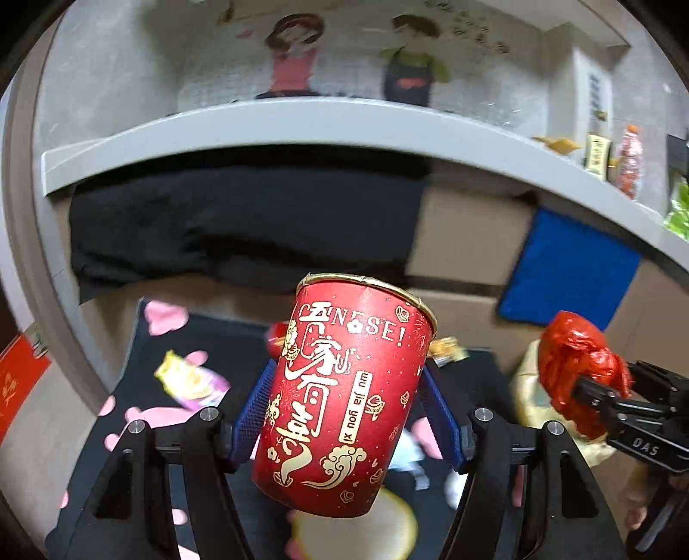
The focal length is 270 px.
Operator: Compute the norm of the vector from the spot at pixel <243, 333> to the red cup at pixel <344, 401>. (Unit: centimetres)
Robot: Approximately 35.6 centimetres
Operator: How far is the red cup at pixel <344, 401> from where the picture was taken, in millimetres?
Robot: Approximately 80 millimetres
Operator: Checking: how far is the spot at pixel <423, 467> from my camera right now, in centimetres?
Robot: Approximately 23.5 centimetres
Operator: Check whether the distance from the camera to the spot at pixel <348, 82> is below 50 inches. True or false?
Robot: True
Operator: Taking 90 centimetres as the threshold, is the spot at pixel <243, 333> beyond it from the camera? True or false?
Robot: False
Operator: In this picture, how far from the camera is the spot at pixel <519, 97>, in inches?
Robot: Approximately 23.4 inches
